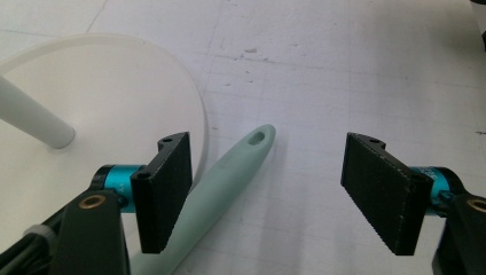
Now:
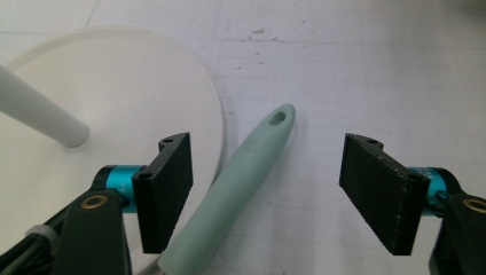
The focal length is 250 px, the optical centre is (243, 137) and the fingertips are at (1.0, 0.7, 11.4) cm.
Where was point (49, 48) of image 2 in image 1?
[48, 50]
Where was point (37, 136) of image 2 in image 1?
[23, 136]
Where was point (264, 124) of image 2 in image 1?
[242, 143]
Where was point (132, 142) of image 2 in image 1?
[117, 147]
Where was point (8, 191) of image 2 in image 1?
out of view
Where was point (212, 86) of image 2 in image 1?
[199, 100]
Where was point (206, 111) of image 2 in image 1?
[190, 124]
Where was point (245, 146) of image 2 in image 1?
[221, 162]
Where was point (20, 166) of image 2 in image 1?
[1, 165]
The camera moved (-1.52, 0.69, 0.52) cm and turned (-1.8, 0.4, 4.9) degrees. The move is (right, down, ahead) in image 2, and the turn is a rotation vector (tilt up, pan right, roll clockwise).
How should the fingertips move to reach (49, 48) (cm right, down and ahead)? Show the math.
Match in image 1: (48, 50)
Lens distortion: small, but the shift is too small to rely on once the turn is undone
Depth by eye ~ 21.1 cm
Right of the camera ~ -16.5 cm
Down from the camera ~ -7.6 cm
From the fingertips = (right, down, depth) - fingertips = (-16.5, -7.6, 21.1) - (1.0, 0.7, 11.4) = (-17.5, -8.3, 9.7) cm
Would the fingertips close on that exact spot? no
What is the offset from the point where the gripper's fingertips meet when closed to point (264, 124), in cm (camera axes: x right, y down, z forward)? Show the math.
Match in image 1: (242, 143)
Lens distortion: small
Corrected for the turn = (242, 143) rotated by (1.8, -0.4, -4.9) degrees = (240, 135)
Shift in x = 240 - 264 = -24 px
Pixels from centre = 240 - 243 = -3 px
Depth = (focal length * move right - pixels from centre * move ahead) / shift = (250 * (-1.52) - (-3) * 0.52) / (-24) = (-380 - (-1.56)) / (-24) = -378.44 / (-24) = 15.8 cm
Right of the camera = (x - centre x) * depth / focal length = (264 - 243) * 15.8 / 250 = 1.3 cm
Down from the camera = (y - centre y) * depth / focal length = (124 - 137) * 15.8 / 250 = -0.8 cm
From the fingertips = (right, down, depth) - fingertips = (1.3, -0.8, 15.8) - (1.0, 0.7, 11.4) = (0.3, -1.5, 4.4) cm
Would the fingertips close on that exact spot? no
